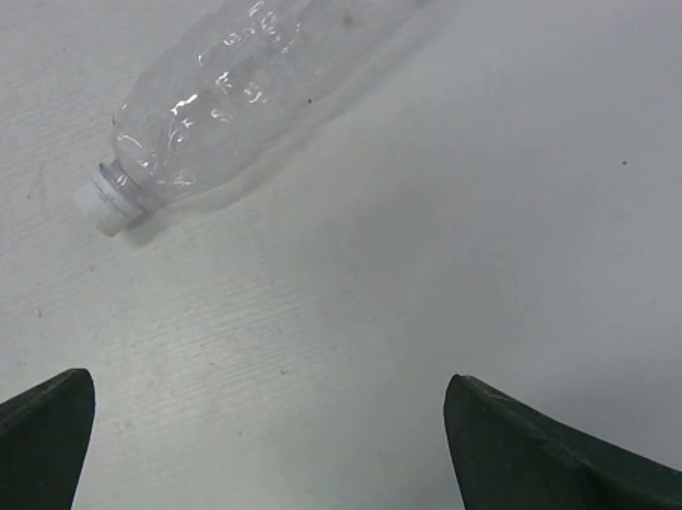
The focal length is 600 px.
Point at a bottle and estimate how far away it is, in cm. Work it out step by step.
Position in the image: (304, 20)
Opposite edges: (200, 21), (295, 124)
Size in the image = sqrt((295 - 200)**2 + (124 - 21)**2) = 140 px
Actual size ~ 7.2 cm
Distance from the camera = focal length * actual size / size in the image = 600 * 7.2 / 140 = 30.9 cm
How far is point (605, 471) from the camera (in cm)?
8.4
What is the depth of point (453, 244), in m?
0.303
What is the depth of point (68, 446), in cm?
13.0
